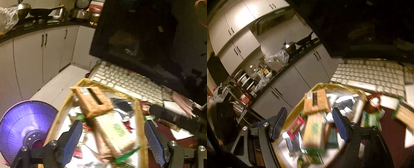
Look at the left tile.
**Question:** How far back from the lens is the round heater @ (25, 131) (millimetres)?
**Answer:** Approximately 362 millimetres.

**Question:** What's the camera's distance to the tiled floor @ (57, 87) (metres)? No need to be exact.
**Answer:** Approximately 1.30 metres.

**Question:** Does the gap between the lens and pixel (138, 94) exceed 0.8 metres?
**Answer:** No.

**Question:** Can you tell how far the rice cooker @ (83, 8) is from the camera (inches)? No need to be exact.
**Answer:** Approximately 55 inches.

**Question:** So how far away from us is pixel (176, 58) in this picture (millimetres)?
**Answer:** Approximately 356 millimetres.

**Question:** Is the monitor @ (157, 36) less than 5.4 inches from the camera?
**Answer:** No.

